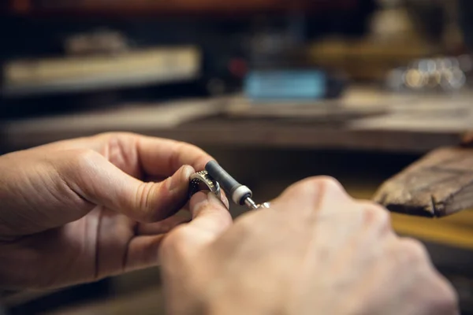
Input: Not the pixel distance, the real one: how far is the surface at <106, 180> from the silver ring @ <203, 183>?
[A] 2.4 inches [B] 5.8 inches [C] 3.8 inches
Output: A
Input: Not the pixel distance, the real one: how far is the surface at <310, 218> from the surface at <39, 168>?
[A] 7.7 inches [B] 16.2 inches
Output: A
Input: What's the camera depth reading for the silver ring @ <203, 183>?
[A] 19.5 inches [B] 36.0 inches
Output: A
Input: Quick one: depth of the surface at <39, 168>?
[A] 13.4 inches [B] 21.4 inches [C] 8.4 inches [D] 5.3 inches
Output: B
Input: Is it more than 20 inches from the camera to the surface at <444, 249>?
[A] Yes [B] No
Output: A
